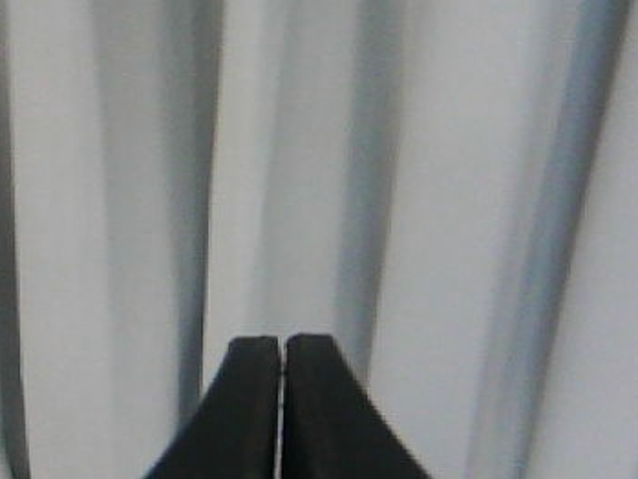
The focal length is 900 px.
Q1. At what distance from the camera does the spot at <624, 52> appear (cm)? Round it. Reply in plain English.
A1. The distance between the lens and the spot at <624, 52> is 52 centimetres.

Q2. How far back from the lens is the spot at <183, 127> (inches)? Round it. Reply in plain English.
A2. The z-distance from the camera to the spot at <183, 127> is 21 inches.

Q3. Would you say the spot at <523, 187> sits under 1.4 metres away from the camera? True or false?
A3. True

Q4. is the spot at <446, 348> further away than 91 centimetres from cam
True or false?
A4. False

